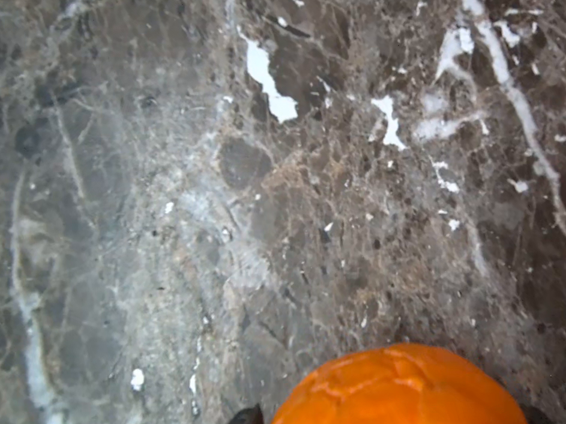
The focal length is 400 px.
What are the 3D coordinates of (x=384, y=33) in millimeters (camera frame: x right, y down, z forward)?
(37, -61, 140)

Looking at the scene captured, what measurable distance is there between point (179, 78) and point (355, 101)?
0.060 metres

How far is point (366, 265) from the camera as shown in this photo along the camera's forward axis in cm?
13.0

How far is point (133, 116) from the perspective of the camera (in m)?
0.150

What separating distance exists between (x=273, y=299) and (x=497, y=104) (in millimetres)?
99

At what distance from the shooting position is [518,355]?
117 millimetres

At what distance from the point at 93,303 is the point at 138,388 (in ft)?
0.091

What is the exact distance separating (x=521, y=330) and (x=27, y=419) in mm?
150

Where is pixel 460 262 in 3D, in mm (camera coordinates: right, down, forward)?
(59, 16, 124)

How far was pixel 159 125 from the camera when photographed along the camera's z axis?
5.83 inches

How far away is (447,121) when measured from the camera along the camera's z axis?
5.19 inches

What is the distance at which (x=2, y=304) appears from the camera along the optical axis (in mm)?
147

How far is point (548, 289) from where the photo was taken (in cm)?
11.8

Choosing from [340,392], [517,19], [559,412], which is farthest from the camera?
[517,19]

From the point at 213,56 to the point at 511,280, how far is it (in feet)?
0.408

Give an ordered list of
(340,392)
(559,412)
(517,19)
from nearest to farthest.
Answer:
(340,392), (559,412), (517,19)

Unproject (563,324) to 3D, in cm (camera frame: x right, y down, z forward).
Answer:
(9.1, 3.5, 11.6)

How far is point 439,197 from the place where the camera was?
0.129 metres

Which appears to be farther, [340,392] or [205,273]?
[205,273]

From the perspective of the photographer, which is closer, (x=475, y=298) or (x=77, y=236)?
(x=475, y=298)

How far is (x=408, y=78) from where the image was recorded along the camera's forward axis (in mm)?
136

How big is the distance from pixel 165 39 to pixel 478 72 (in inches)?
4.37

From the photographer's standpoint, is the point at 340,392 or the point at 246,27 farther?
the point at 246,27
